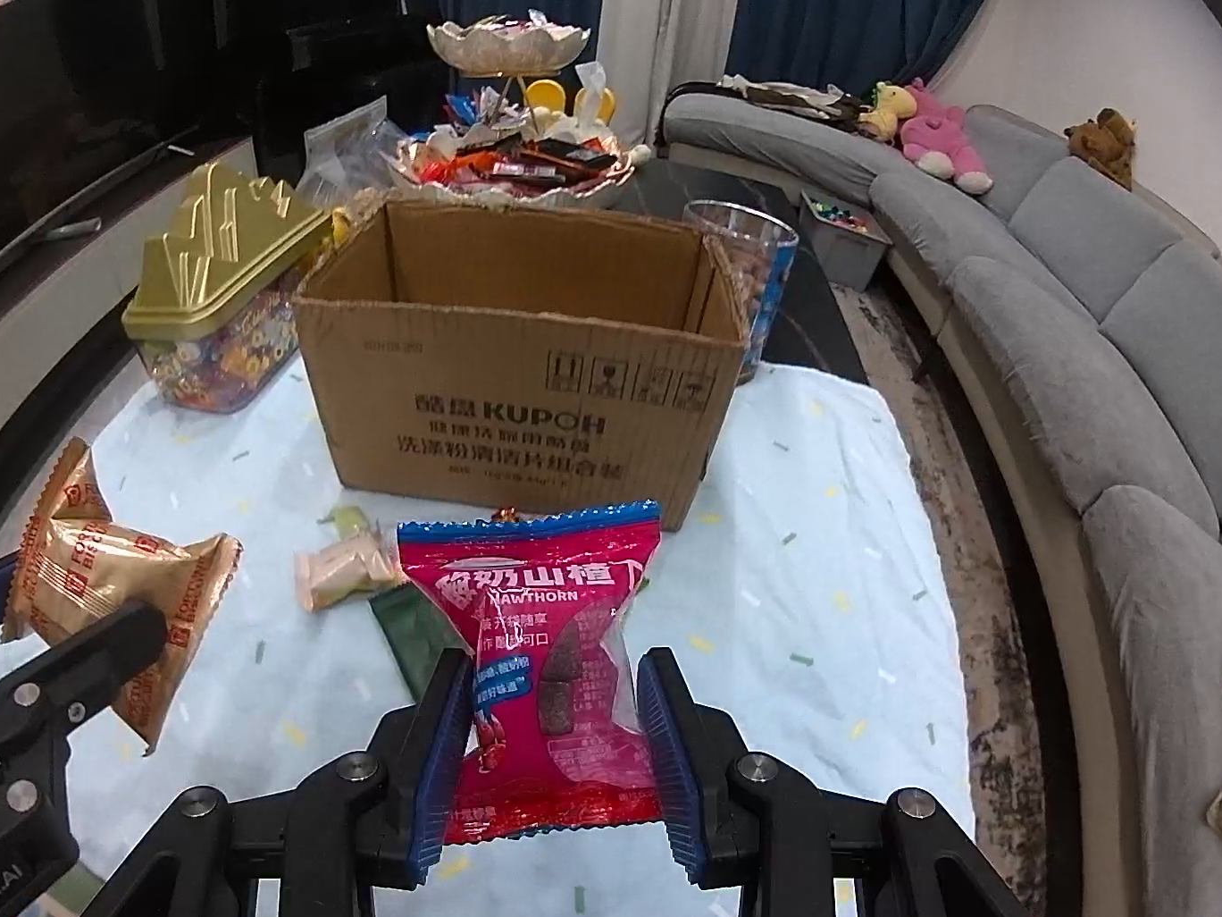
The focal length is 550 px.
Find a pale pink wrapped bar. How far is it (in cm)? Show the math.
Pixel: (334, 576)
Opposite edges: (333, 543), (353, 595)
Apparent size = √((353 − 333)² + (595 − 543)²) = 56 px
Actual size ≈ 3.2 cm
Depth = focal length × actual size ÷ apparent size = 550 × 3.2 ÷ 56 = 31.4 cm
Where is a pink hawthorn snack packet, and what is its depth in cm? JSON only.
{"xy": [548, 651], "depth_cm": 9.7}
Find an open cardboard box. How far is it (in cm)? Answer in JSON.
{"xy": [522, 383], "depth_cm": 27.0}
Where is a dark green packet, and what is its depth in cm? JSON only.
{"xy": [414, 643], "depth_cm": 28.5}
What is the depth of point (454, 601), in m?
0.108
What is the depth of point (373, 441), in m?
0.318
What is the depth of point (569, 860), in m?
0.229
